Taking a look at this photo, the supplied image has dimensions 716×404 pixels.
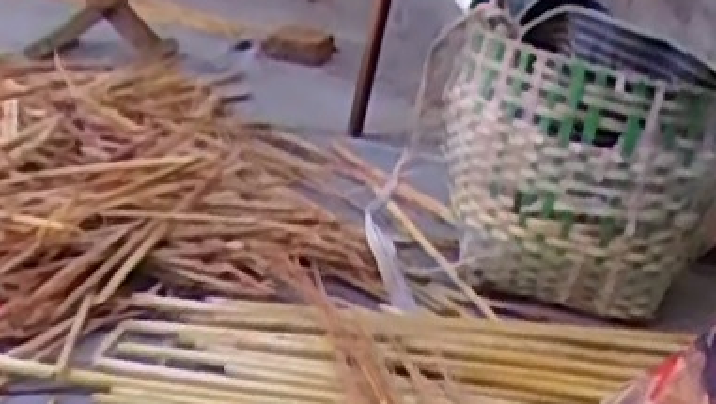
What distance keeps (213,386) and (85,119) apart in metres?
0.618

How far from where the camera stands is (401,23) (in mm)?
2377

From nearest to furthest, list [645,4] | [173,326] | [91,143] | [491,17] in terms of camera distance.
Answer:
[173,326], [491,17], [91,143], [645,4]

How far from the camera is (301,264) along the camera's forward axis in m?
1.029

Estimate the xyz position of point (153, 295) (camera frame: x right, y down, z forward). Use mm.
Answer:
(-181, 83, 965)

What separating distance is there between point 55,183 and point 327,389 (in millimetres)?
386

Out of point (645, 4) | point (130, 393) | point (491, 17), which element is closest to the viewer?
point (130, 393)

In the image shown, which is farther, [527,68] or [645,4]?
[645,4]

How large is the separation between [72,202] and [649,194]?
53.1 cm

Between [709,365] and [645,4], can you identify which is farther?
[645,4]

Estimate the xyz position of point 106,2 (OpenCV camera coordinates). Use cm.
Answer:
(-52.4, -41.4, 227.2)

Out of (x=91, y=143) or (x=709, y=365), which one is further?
(x=91, y=143)

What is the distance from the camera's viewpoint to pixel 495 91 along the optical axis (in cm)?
105.9

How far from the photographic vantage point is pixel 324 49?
2.558 m

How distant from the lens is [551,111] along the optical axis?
102.2 centimetres

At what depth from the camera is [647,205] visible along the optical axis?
102.6 centimetres

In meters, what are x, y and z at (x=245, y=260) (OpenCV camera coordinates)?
(-0.103, 0.053, 1.000)

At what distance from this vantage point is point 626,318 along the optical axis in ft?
3.568

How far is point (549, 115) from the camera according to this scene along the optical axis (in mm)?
1025

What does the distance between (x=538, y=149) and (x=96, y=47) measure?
132.0cm

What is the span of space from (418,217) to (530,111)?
0.949 ft

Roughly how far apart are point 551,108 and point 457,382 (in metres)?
0.290

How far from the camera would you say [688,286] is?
120.4 centimetres
